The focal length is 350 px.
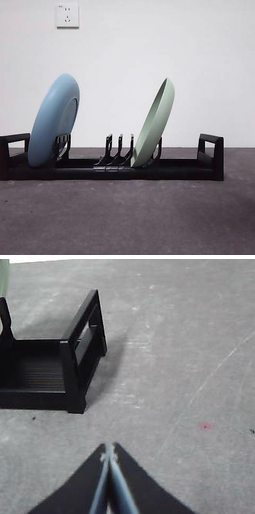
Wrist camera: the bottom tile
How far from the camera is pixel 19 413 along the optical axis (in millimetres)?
341

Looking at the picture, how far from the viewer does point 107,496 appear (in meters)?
0.12

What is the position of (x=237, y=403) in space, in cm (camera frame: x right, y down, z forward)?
(9.8, 1.5, 32.0)

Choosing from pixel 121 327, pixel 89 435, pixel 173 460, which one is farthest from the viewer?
pixel 121 327

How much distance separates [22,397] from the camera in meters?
0.34

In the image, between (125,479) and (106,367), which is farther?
(106,367)

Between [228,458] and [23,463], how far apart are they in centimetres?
16.2

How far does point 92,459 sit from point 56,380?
0.27m

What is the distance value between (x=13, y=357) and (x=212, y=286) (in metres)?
0.32

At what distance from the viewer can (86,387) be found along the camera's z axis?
358 millimetres

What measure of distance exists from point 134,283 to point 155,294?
0.07 meters

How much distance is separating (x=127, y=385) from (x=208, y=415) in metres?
0.09

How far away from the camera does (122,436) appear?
0.987 ft

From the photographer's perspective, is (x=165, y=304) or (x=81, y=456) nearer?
(x=81, y=456)

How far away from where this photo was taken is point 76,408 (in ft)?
1.08

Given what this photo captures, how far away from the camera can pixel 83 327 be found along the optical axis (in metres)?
0.33

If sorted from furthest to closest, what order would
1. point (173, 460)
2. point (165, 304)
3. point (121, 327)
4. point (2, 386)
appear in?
point (165, 304), point (121, 327), point (2, 386), point (173, 460)

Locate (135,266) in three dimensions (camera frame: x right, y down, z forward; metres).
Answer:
(0.016, -0.228, 0.667)

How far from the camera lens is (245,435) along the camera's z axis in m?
0.29

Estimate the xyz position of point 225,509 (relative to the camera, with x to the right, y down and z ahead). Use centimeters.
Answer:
(6.4, 8.1, 23.6)

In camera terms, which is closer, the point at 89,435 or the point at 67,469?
the point at 67,469

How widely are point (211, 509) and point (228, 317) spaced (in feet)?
0.94

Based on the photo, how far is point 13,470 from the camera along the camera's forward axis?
11.06 inches
